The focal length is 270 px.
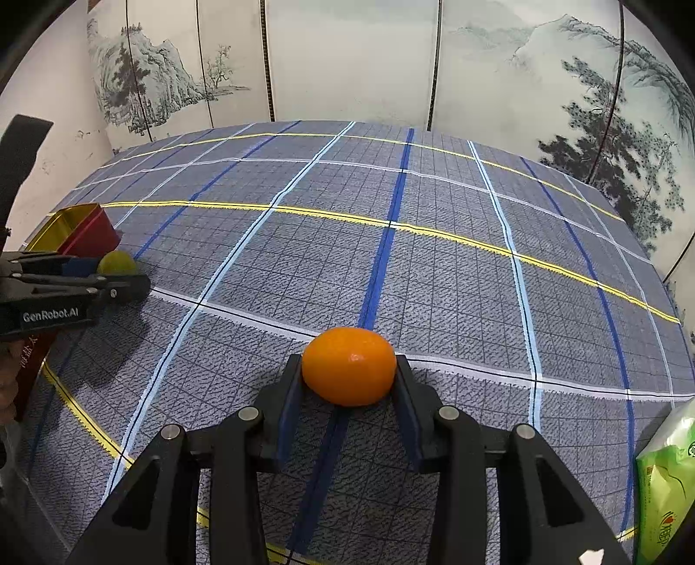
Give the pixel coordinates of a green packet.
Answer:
(665, 478)

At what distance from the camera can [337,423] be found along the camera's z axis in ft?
0.357

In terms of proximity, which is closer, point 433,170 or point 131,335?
point 131,335

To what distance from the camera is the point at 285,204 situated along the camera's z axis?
221 millimetres

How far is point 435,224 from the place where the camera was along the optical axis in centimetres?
20.3

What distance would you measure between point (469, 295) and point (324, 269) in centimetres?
9.4

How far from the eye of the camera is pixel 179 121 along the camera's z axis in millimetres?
921

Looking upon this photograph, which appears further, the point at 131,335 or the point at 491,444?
the point at 131,335

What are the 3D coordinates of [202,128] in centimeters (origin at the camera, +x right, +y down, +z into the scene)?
(-67.7, -78.6, 94.7)

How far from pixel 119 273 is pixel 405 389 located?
18.2cm

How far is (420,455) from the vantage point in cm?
6.3

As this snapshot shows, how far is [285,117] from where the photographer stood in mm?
702

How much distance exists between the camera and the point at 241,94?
711 mm

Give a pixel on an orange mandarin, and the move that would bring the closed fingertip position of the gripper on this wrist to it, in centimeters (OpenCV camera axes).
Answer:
[350,367], offset (0.1, -1.0, -3.3)

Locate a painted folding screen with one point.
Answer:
(348, 57)

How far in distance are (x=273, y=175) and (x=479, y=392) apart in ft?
0.895

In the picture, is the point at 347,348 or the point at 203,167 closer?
the point at 347,348

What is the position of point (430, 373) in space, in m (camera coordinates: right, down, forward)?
(0.042, 0.039, 0.125)

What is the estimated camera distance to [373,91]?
1.923ft
